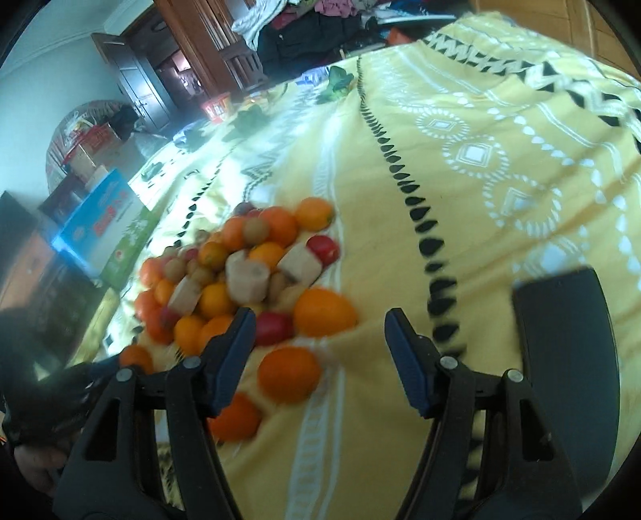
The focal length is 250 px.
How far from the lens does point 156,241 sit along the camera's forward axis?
348 millimetres

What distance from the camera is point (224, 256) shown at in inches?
8.95

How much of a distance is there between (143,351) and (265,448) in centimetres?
14.5

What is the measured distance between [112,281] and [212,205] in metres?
0.22

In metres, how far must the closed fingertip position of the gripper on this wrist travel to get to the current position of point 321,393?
0.05

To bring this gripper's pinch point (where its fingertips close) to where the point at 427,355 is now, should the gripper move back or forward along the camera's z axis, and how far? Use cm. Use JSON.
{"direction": "back", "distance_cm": 5.2}

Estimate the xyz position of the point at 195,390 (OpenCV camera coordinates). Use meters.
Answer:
(-0.038, 0.042, 0.061)

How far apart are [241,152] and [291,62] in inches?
43.17

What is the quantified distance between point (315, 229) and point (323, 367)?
0.418 feet

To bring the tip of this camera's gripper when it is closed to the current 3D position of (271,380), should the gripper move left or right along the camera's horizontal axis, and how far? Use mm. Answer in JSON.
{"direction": "left", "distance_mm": 28}

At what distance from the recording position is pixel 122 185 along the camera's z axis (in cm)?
33.8

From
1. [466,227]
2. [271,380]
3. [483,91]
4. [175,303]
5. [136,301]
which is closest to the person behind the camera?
[271,380]

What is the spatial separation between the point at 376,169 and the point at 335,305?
0.18 meters

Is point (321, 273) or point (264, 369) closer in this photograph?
point (264, 369)

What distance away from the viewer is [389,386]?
12.4 cm

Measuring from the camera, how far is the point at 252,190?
317 mm

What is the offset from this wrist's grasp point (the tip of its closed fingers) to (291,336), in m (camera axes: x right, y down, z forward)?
(-0.019, 0.022, 0.038)

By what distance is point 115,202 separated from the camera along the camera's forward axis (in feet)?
1.06

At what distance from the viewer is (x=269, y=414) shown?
0.13 metres

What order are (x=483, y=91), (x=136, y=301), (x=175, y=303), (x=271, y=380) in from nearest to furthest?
(x=271, y=380) → (x=175, y=303) → (x=136, y=301) → (x=483, y=91)

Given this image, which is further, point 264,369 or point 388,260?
point 388,260

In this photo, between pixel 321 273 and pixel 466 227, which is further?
pixel 321 273

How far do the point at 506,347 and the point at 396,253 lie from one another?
101 mm

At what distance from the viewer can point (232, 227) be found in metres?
0.23

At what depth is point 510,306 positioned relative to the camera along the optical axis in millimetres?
116

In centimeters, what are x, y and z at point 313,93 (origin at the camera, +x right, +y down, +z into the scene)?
(-0.9, -51.5, 66.4)

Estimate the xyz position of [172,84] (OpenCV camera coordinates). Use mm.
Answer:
(-1816, -2142, 2146)
